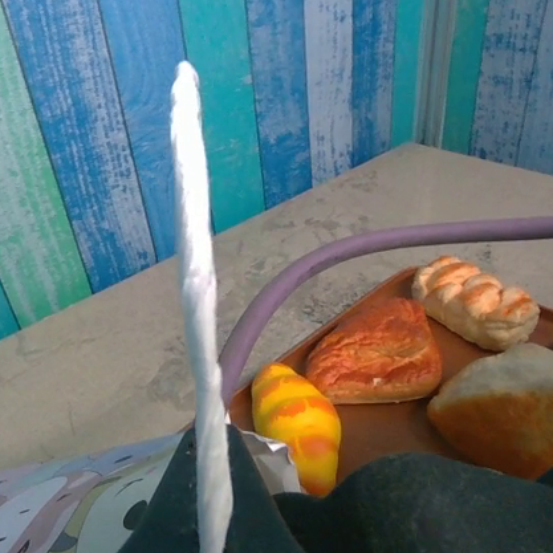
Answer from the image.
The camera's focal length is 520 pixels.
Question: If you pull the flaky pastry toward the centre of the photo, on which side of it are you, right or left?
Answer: left

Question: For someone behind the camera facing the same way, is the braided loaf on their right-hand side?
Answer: yes

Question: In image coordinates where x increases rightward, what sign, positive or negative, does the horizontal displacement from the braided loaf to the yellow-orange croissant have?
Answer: negative

